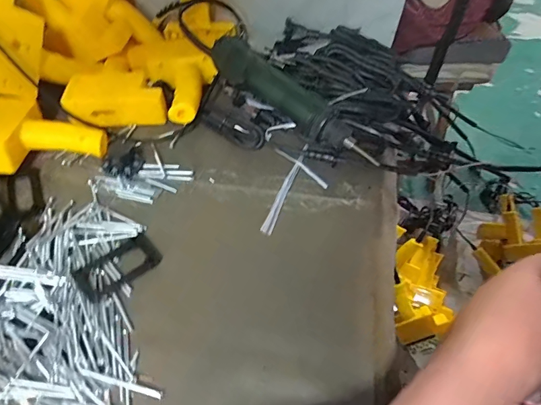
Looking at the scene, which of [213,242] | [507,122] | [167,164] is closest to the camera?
[213,242]

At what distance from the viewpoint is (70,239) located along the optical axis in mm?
385

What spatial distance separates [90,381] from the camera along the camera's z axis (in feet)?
0.993

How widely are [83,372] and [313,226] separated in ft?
0.826

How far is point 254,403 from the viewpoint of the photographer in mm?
304

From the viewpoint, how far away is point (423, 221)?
112.4cm

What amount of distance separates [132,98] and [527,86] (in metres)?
1.739

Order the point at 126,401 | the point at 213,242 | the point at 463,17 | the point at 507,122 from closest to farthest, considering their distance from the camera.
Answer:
the point at 126,401
the point at 213,242
the point at 463,17
the point at 507,122

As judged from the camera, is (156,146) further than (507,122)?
No

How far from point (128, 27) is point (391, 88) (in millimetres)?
373

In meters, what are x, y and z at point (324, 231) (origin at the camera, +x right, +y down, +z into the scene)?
(0.054, 0.030, 0.405)

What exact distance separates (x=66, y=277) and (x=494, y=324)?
369mm

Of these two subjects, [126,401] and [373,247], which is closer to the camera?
[126,401]

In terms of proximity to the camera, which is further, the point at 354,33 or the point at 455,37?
the point at 455,37

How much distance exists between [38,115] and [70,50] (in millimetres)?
112

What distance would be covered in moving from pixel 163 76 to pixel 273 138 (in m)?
0.174

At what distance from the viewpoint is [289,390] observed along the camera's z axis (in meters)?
0.311

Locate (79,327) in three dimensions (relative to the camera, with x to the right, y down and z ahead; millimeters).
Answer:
(-171, 111, 327)

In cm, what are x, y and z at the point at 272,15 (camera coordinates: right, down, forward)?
(0.1, -25.9, 54.0)

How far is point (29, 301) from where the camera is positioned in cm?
33.6

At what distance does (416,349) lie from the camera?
0.979 m

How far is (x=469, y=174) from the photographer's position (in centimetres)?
138.2

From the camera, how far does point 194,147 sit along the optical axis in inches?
18.92
